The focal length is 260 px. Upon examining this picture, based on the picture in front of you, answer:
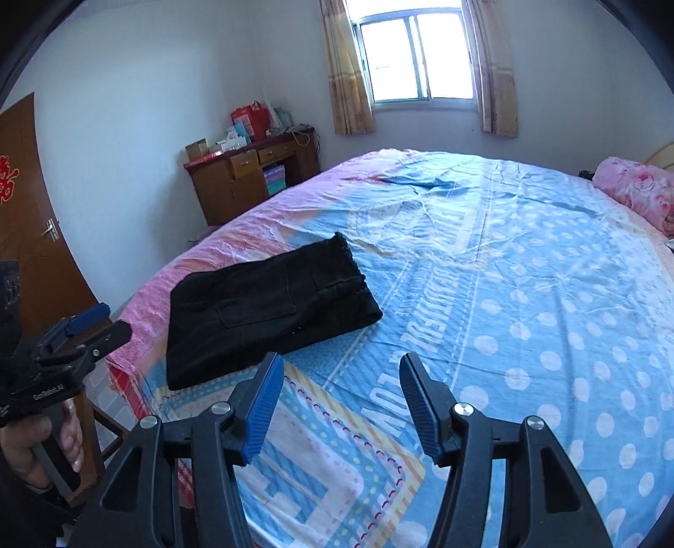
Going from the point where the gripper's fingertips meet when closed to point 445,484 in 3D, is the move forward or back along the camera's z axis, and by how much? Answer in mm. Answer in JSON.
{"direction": "forward", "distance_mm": 33}

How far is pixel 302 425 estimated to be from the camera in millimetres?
235

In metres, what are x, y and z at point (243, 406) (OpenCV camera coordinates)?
(-0.034, 0.041, 0.080)

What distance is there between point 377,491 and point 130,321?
0.536 m

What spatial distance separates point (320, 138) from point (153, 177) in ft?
5.375

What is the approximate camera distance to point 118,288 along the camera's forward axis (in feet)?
4.841

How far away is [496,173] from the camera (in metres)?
0.822

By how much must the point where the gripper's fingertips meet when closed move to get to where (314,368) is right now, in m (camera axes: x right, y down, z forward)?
(-0.031, 0.054, 0.159)

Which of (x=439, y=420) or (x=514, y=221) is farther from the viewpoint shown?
(x=514, y=221)

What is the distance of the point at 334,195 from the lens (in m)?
0.697

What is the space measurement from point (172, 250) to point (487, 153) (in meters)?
2.792

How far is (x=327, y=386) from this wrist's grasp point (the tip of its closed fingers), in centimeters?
15.4

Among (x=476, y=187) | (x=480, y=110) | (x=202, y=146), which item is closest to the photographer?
(x=476, y=187)

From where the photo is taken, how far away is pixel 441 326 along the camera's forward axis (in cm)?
30.6

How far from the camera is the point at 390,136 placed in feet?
6.625

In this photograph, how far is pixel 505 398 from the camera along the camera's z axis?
0.685 feet

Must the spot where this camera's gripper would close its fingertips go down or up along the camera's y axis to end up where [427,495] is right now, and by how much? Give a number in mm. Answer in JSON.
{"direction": "down", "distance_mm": 138}

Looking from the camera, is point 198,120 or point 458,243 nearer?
point 458,243

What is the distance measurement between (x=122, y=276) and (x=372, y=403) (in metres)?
2.152

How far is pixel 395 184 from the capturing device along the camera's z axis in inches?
30.46

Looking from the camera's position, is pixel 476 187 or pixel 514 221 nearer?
pixel 514 221

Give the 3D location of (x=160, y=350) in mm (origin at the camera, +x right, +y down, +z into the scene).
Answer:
(-297, 99, 345)

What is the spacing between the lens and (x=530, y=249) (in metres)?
0.395

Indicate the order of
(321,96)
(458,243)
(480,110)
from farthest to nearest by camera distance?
(321,96) > (480,110) > (458,243)

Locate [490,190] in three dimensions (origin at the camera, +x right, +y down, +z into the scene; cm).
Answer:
(46.4, -30.9, 66.2)

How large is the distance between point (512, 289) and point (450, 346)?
0.511 feet

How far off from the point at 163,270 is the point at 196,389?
417 millimetres
